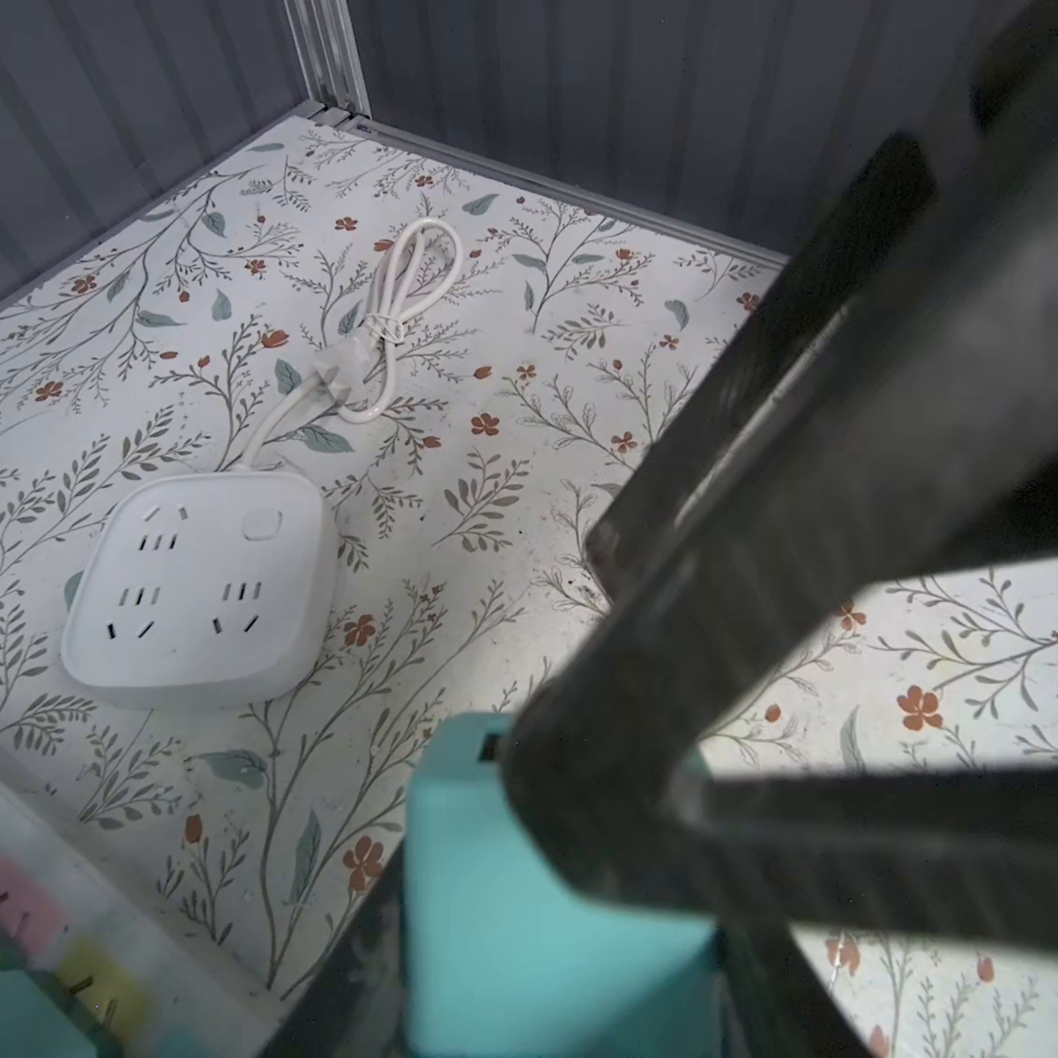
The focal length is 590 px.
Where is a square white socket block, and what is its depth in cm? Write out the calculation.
Location: (197, 619)
Edges: (199, 474), (199, 707)
Span in the image = 707 - 474 = 233 px
True span: about 10.3 cm
Distance = focal length * true span / span in the image = 590 * 10.3 / 233 = 26.1 cm
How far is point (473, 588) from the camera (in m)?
0.287
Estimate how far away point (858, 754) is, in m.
0.249
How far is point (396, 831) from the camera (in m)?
0.233
